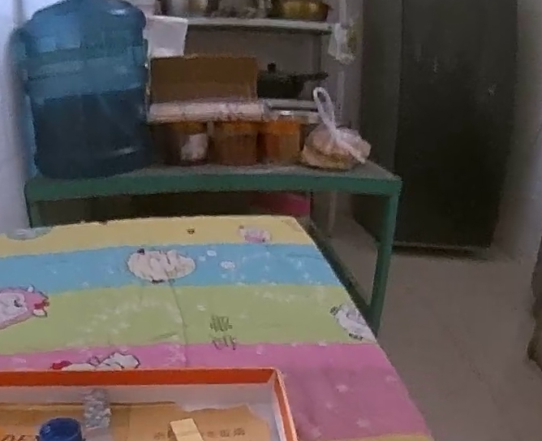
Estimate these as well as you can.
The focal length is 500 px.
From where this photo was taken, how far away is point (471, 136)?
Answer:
About 204.9 cm from the camera.
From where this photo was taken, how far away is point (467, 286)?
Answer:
About 191.3 cm from the camera.
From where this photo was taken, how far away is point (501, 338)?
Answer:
About 154.6 cm from the camera.
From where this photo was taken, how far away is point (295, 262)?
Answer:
About 63.9 cm from the camera.
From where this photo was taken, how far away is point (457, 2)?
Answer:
About 183.6 cm from the camera.
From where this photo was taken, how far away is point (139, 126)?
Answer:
About 105.8 cm from the camera.
